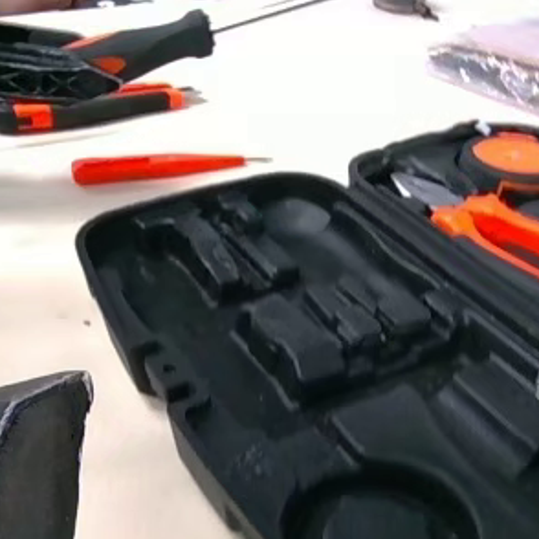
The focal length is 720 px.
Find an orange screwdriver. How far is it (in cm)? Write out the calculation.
Position in the image: (90, 171)
Endpoints: (72, 172), (268, 160)
Span in pixels = √((268 - 72)² + (172 - 160)²) = 196 px
Real span ≈ 12.3 cm
Depth = focal length × real span / span in pixels = 720 × 12.3 / 196 = 45.2 cm
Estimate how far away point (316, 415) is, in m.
0.268
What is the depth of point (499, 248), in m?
0.337
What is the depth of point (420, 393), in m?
0.277
